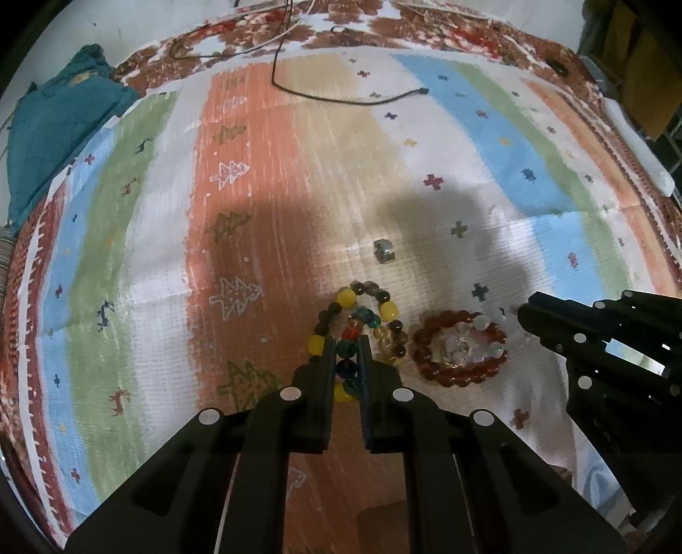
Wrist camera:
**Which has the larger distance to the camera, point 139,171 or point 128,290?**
point 139,171

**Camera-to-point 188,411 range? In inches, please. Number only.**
5.9

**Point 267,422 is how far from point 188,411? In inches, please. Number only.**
5.4

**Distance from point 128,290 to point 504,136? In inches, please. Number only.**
18.6

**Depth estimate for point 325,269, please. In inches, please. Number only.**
7.8

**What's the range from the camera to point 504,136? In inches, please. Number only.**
10.6

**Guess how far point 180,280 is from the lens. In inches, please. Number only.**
7.3

